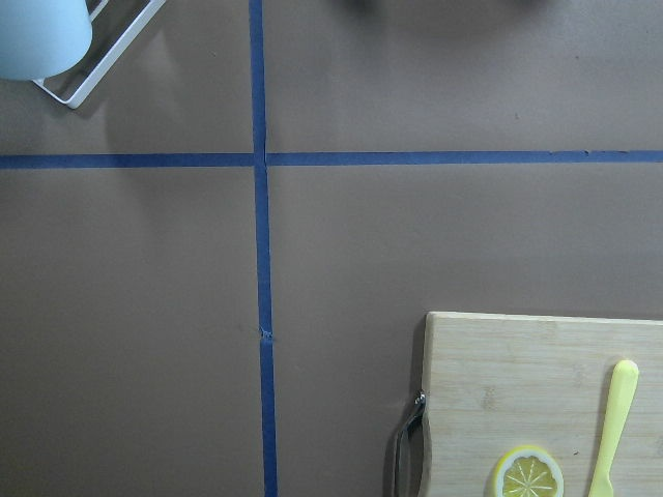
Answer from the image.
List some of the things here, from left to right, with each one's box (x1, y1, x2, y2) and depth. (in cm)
light blue cup: [0, 0, 92, 80]; 25.2 cm
wooden cutting board: [420, 313, 663, 497]; 37.6 cm
yellow lemon slice: [493, 445, 564, 497]; 37.5 cm
yellow plastic knife: [588, 360, 639, 497]; 38.2 cm

